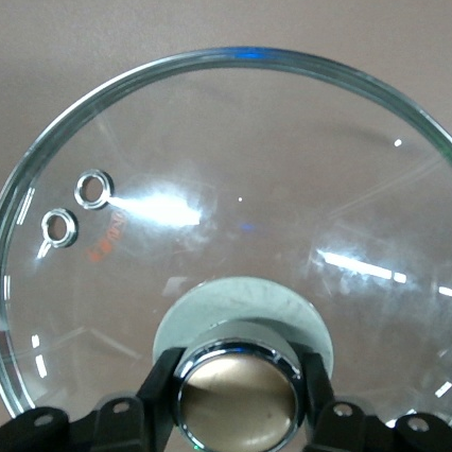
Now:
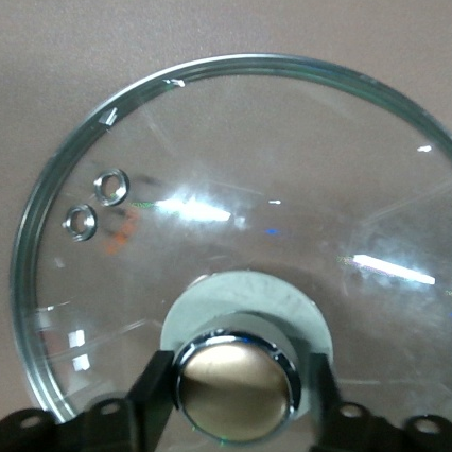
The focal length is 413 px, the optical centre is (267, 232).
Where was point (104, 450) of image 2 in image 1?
on the gripper
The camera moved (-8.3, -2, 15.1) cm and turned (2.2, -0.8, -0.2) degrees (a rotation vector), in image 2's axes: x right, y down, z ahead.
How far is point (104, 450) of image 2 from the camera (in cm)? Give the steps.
In image 1: it moves with the camera, so can't triangulate
Estimated depth ≈ 9.0 cm
